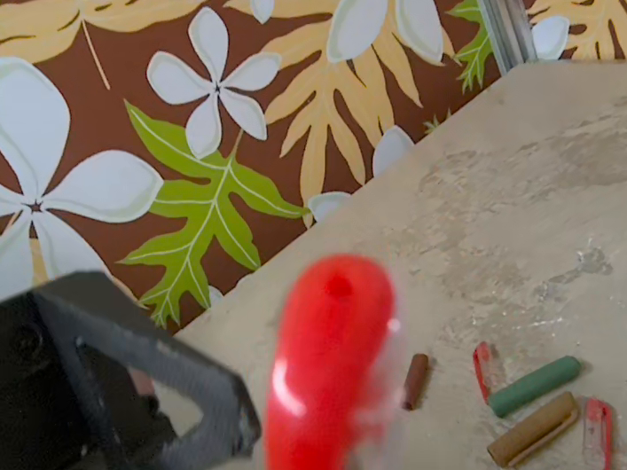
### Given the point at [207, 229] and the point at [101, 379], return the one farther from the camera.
Farther: the point at [207, 229]

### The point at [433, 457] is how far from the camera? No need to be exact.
36cm, roughly.

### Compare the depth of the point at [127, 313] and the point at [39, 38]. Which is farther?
The more distant is the point at [39, 38].

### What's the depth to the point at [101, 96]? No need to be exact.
It's about 64cm away.

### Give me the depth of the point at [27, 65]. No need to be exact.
Roughly 61cm.

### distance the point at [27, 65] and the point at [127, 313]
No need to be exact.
Somewhere around 54cm.

